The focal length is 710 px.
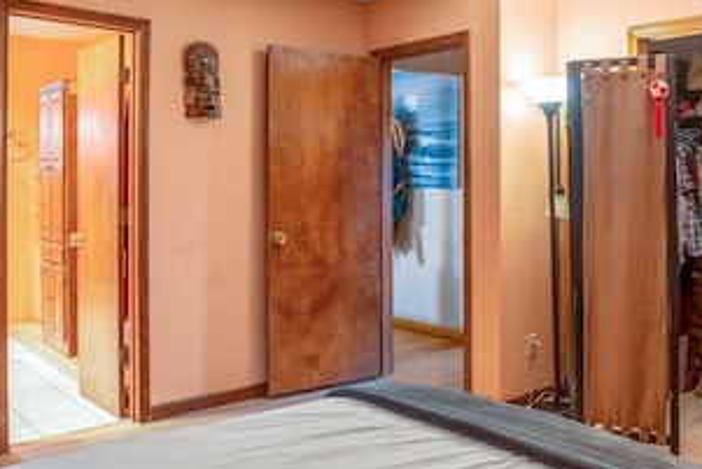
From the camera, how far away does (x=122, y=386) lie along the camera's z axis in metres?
3.94

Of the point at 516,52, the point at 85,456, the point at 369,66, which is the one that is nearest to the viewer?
the point at 85,456

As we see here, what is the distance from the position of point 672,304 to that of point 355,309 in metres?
1.98

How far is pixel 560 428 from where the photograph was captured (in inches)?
68.1

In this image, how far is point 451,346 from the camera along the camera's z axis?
5.55 meters

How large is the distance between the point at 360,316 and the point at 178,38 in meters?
1.92

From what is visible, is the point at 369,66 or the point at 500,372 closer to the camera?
the point at 500,372

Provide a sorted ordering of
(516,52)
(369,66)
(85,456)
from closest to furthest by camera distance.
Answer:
(85,456), (516,52), (369,66)

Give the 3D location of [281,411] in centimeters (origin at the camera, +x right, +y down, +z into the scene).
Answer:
(-18, 48, 200)

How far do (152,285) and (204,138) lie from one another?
0.82 m

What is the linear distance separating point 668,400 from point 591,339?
1.40ft

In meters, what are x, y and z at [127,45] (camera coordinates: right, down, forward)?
(-1.15, -0.99, 3.83)

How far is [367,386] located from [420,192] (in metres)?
3.95

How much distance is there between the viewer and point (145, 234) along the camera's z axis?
3.80m

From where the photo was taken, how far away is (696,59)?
171 inches

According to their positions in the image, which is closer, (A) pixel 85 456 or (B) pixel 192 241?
(A) pixel 85 456

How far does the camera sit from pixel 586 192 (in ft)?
10.8

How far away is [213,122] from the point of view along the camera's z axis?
401 cm

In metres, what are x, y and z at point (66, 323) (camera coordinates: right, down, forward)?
(-1.90, 0.59, 5.15)

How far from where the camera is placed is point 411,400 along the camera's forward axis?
1999mm

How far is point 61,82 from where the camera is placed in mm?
5094

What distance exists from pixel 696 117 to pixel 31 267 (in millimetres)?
5460
